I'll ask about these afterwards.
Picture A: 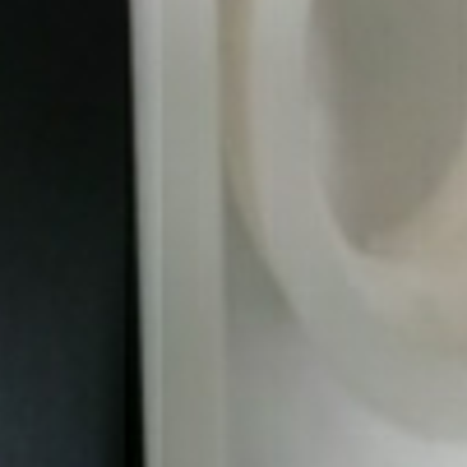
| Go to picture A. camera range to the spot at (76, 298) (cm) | 10.8 |
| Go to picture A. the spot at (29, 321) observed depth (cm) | 10.3 |
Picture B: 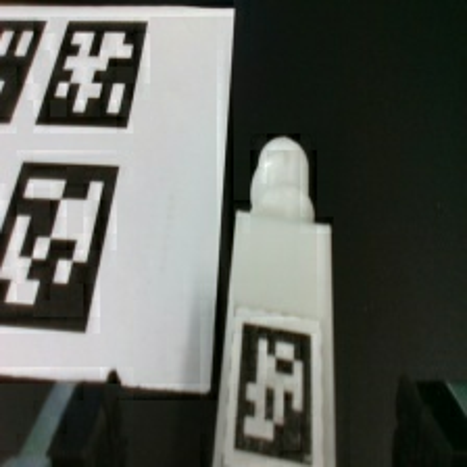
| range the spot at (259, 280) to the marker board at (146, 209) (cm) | 6.9 |
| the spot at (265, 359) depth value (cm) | 9.2 |
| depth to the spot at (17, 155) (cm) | 16.2 |
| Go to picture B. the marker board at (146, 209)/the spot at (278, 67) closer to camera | marker board at (146, 209) |
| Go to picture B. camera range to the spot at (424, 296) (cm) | 13.0 |
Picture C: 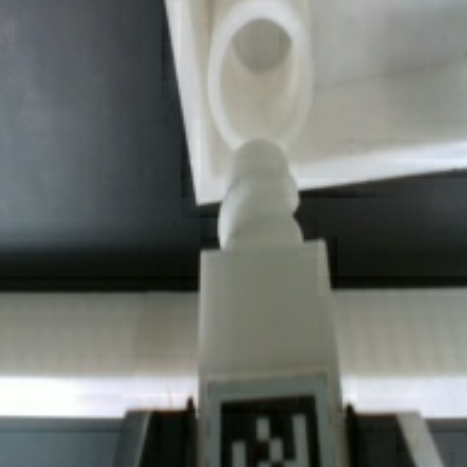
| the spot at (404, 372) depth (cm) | 18.1 |
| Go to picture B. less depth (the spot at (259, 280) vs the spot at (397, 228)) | spot at (259, 280) |
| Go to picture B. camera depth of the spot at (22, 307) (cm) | 13.4 |
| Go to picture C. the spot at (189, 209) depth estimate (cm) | 18.5 |
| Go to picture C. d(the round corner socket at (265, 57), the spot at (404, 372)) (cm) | 10.7 |
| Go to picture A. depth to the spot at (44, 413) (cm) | 10.5 |
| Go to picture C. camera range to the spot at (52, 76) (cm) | 16.0 |
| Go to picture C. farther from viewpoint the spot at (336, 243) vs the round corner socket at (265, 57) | spot at (336, 243) |
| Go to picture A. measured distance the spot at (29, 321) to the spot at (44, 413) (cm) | 0.8 |
